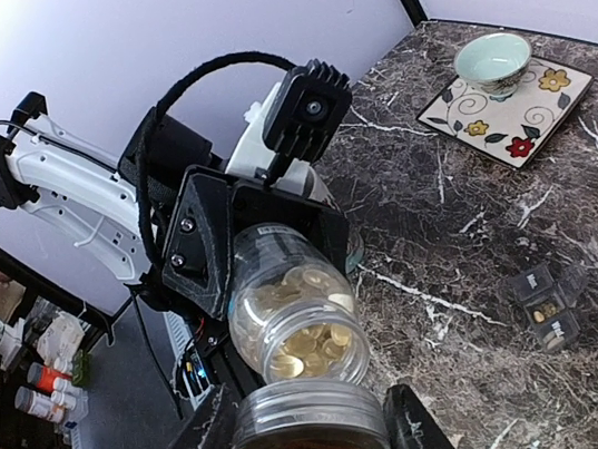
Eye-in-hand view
How much farther off is the spot at [69, 367] than the spot at [282, 342]?
a) 0.61 metres b) 0.98 metres c) 0.38 metres
a

What's nearer the camera in this picture, the spot at [497, 135] or the spot at [468, 342]?
a) the spot at [468, 342] b) the spot at [497, 135]
a

Say the depth of the spot at [146, 47].
a) 0.92 metres b) 0.37 metres c) 0.58 metres
c

From the camera, how far is the spot at [438, 265]?
a) 0.88 metres b) 0.42 metres c) 1.84 metres
b

How far away from the viewer does the spot at [409, 226] sit?
a) 0.48 metres b) 1.80 metres c) 0.93 metres d) 3.48 metres
a

how far is it the spot at [438, 265] to the spot at [146, 47]
a) 0.10 metres b) 0.18 metres c) 0.32 metres d) 0.58 metres
d

Length of the straight line joining the spot at [69, 367] and the spot at [409, 226]?
a) 0.38 metres b) 0.79 metres
b

